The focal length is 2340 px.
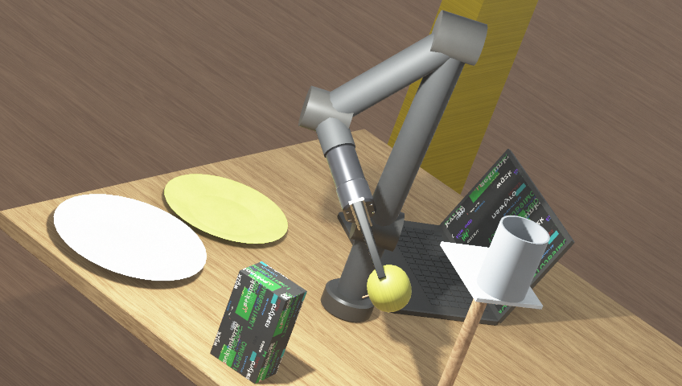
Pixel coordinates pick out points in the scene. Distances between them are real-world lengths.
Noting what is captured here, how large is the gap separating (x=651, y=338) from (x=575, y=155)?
244.3 cm

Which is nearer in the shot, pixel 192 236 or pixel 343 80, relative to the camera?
pixel 192 236

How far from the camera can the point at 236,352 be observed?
144.31 inches

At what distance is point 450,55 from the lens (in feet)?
11.931

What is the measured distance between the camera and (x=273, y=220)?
13.561 ft

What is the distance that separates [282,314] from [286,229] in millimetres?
515

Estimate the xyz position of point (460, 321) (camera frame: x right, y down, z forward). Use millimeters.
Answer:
(207, 223, 4059)

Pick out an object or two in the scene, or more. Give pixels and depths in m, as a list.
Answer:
- box (258, 322): 3.628 m
- mug (512, 259): 3.452 m

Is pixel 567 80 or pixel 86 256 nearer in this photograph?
pixel 86 256

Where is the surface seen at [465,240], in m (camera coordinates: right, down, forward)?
(0.226, 0.087, 4.257)

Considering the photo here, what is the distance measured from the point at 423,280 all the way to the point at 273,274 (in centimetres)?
53.6

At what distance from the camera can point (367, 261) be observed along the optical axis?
3.895m

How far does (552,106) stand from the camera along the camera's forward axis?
6920mm

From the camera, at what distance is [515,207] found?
13.754ft

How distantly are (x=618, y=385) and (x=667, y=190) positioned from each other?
2.665 meters

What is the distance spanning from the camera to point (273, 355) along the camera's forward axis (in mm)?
3661

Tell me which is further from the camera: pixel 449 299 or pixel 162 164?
pixel 162 164

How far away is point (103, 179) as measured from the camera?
5.601 metres
